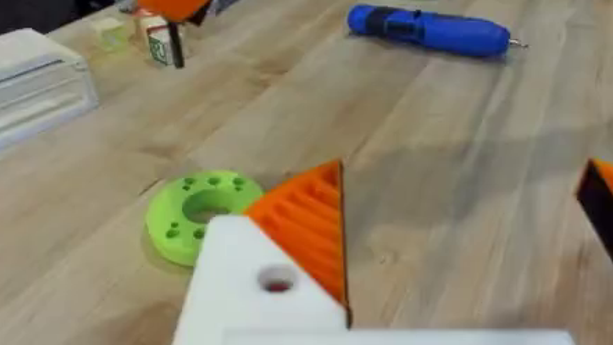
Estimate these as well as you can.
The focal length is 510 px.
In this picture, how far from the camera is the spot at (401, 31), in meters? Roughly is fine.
about 0.63 meters

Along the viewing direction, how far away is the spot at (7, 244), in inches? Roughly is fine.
about 15 inches

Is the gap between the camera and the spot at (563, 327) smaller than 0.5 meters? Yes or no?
yes

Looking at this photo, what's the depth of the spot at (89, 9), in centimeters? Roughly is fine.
about 259 centimeters

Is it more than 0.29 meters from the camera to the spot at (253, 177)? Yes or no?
yes

